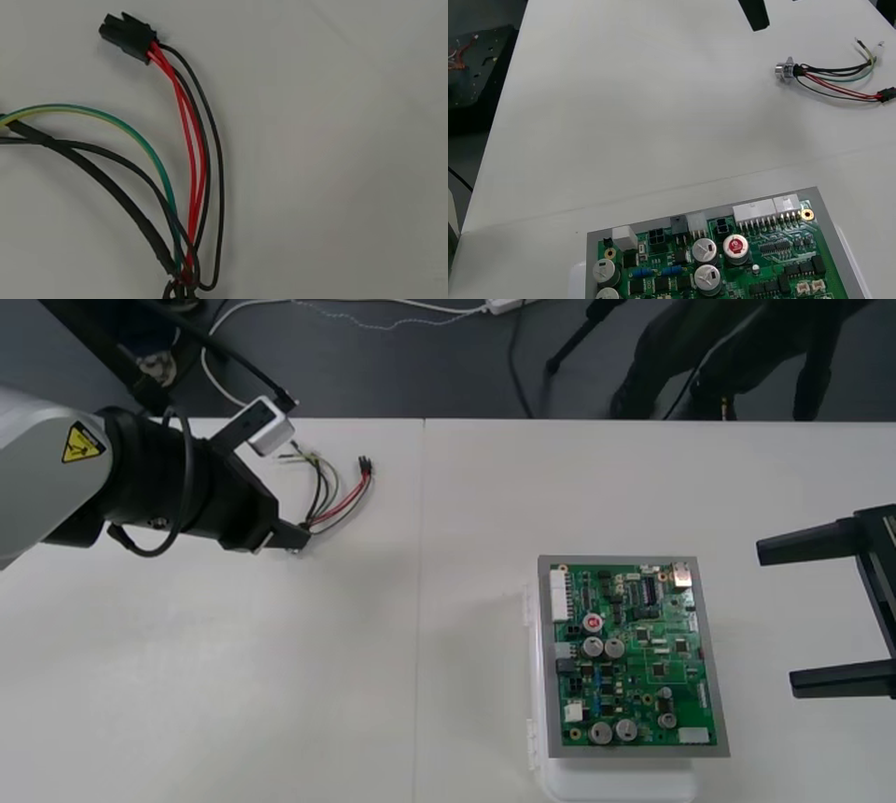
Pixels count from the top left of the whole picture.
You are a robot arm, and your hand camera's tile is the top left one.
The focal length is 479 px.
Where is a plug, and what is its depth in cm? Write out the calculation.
Location: (126, 38)
Endpoints: (103, 19), (151, 46)
Span in the image = √((151 - 103)² + (46 - 19)²) = 55 px
True span ≈ 2.6 cm
Depth = focal length × true span / span in the image = 479 × 2.6 / 55 = 22.6 cm
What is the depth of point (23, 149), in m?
0.216
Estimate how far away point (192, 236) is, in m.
0.210
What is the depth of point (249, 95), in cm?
23.4
